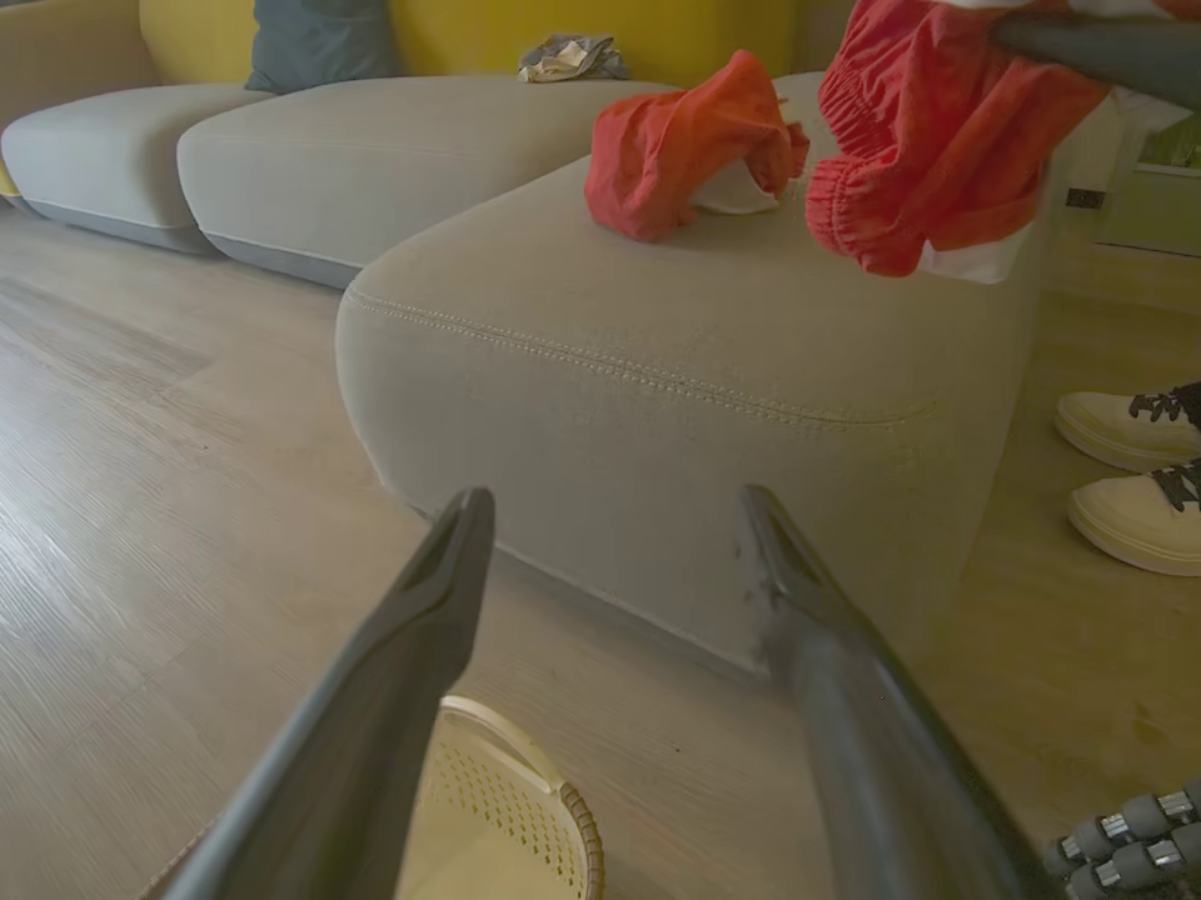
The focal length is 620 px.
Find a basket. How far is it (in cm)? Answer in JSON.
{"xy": [504, 841], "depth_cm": 47.6}
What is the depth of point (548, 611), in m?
0.670
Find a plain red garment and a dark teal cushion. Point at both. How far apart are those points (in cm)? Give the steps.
Plain red garment: at (666, 135), depth ≈ 42.4 cm
Dark teal cushion: at (327, 41), depth ≈ 144.4 cm
Gap in the image plane ≈ 105.5 cm
Depth gap = 144.4 - 42.4 = 102.0 cm
Total distance = sqrt(gap in the image plane^2 + depth gap^2) = sqrt(105.5^2 + 102.0^2) = 146.7 cm
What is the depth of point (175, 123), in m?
1.379
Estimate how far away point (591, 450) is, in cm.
43.7
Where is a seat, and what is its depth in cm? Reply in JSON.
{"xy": [88, 151], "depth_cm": 149.8}
